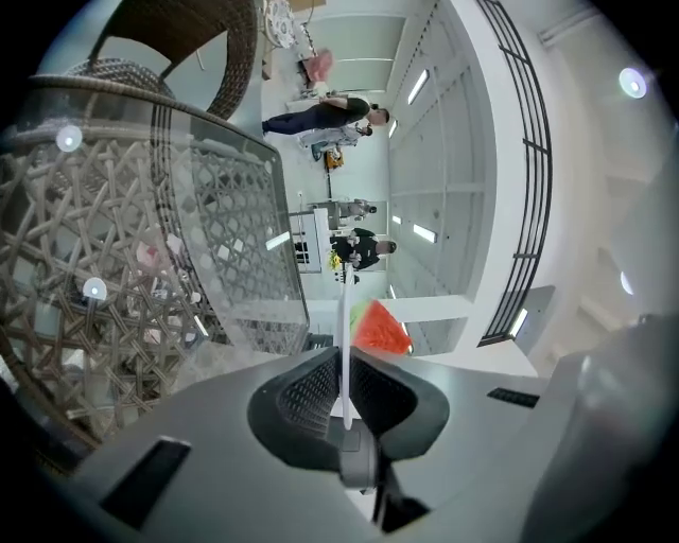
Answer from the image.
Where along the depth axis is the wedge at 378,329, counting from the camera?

12.5cm

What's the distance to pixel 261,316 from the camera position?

31.4cm

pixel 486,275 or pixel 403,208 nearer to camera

pixel 486,275

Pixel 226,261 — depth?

23.6cm

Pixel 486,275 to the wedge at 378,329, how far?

200.9cm

